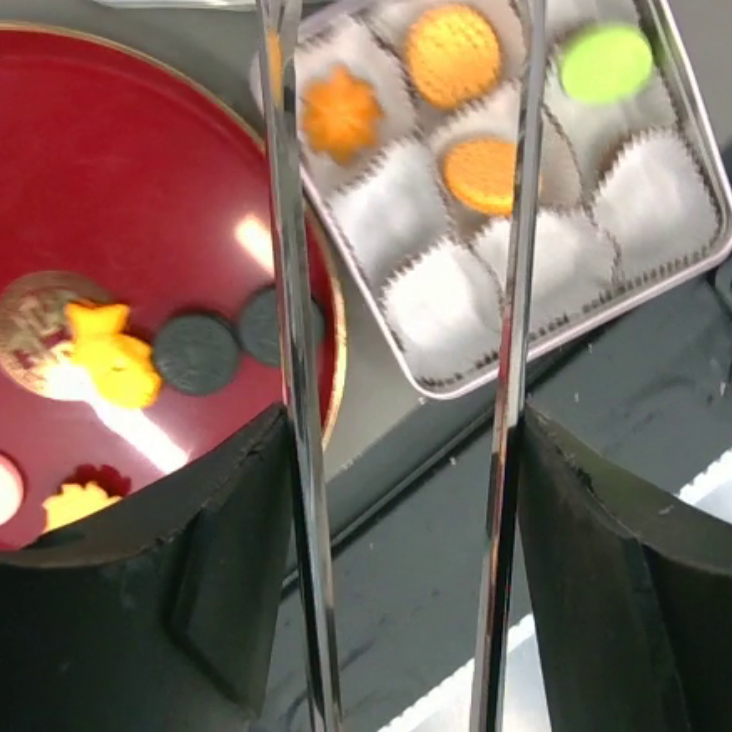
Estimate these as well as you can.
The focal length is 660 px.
Direction to move the gripper sideways, away from the plate @ (44, 167): right.
In this photo, the way the round green cookie must go, left or right, to reach the plate @ (44, 167) is left.
